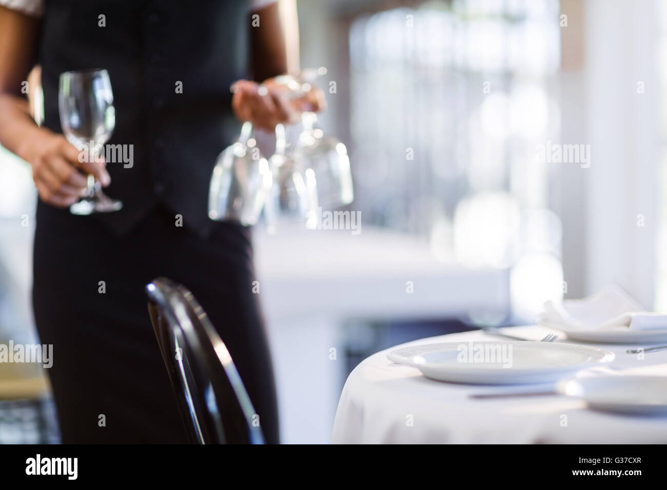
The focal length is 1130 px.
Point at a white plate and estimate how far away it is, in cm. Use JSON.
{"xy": [499, 361], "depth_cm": 139.7}
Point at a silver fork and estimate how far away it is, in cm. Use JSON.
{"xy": [508, 336], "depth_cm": 158.3}
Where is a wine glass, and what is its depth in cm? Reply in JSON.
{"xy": [89, 126], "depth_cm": 174.1}
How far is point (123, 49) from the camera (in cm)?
186.3
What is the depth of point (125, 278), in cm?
185.3
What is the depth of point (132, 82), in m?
1.865
